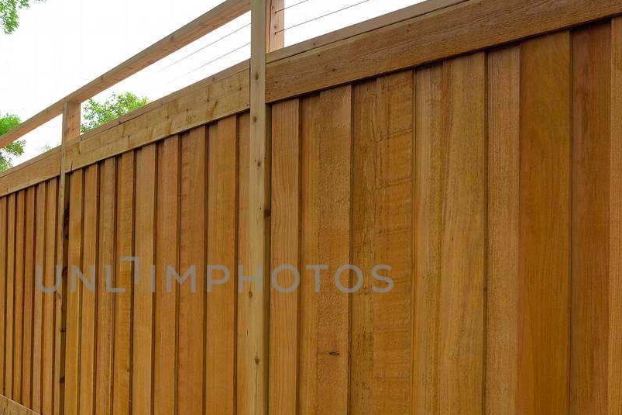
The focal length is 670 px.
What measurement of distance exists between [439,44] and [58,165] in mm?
2717

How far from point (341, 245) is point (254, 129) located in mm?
597

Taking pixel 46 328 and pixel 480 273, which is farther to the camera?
pixel 46 328

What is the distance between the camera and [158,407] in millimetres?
2868

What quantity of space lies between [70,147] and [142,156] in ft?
2.82

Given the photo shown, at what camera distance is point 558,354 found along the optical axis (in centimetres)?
170

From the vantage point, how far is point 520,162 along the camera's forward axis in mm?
1821

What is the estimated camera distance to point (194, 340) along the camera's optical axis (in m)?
2.72

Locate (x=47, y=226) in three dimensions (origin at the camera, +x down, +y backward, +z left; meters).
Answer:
(0.11, -4.06, 1.65)

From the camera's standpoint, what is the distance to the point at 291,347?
230cm

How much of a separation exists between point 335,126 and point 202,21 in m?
0.96

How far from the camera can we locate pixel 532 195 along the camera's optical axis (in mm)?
1787

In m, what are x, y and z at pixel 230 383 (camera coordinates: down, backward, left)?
(0.67, -2.51, 0.31)

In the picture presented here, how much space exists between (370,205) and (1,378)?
388cm

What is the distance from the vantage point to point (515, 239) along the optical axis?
1799 mm

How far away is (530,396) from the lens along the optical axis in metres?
1.73

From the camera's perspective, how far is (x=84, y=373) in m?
3.43

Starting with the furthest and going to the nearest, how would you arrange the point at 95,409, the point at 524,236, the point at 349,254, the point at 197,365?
1. the point at 95,409
2. the point at 197,365
3. the point at 349,254
4. the point at 524,236

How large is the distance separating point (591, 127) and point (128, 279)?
2.18m

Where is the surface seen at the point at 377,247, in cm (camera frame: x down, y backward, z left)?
(13, -210, -19)

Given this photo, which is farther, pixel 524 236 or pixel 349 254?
pixel 349 254

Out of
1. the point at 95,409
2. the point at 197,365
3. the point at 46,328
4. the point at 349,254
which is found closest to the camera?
the point at 349,254
